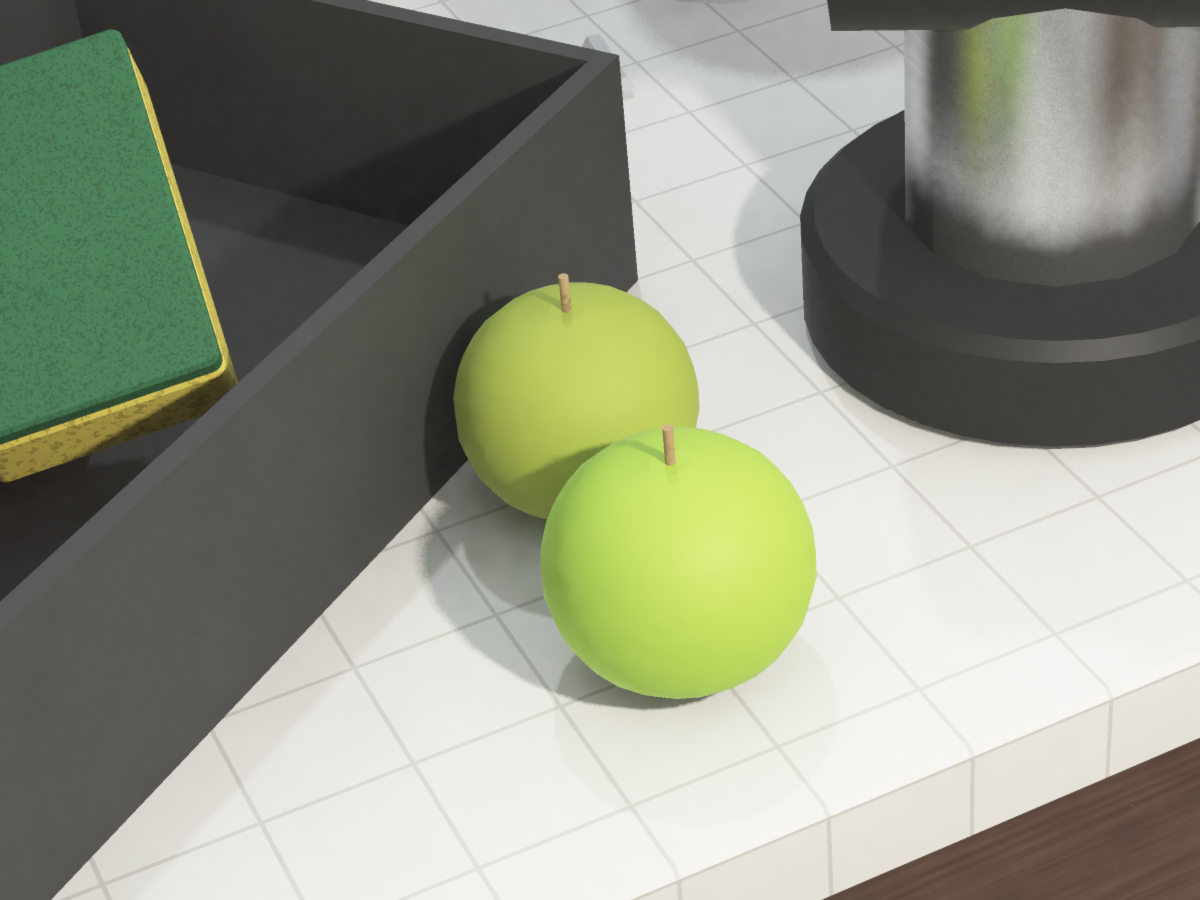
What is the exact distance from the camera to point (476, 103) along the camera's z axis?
749mm

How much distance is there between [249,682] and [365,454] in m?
0.065

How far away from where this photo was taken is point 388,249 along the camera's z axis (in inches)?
25.62

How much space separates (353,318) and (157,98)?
21.3cm

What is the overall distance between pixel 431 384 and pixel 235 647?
0.302 ft

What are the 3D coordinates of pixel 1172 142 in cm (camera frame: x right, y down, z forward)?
(14.7, -7.9, 66.9)

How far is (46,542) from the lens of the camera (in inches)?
26.96

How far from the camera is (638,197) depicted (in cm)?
80.1

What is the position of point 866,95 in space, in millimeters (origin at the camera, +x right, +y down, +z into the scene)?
(86, -114, 838)

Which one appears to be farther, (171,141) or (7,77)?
(171,141)

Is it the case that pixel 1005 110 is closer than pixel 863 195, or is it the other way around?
pixel 1005 110

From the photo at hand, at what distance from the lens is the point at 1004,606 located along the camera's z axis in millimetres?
640

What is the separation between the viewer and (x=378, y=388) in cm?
65.4

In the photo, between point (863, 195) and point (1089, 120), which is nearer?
point (1089, 120)

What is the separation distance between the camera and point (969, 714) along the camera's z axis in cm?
61.2

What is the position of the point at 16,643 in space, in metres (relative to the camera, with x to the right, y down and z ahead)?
(-0.124, 0.041, 0.553)

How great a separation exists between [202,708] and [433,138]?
215 millimetres

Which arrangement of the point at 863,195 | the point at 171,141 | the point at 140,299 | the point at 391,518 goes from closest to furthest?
the point at 140,299
the point at 391,518
the point at 863,195
the point at 171,141

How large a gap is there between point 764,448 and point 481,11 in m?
0.269

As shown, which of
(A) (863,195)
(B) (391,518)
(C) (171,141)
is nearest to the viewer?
(B) (391,518)

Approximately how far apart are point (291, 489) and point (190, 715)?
59 mm

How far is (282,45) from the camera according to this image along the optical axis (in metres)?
0.776

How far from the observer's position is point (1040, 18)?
0.639 meters
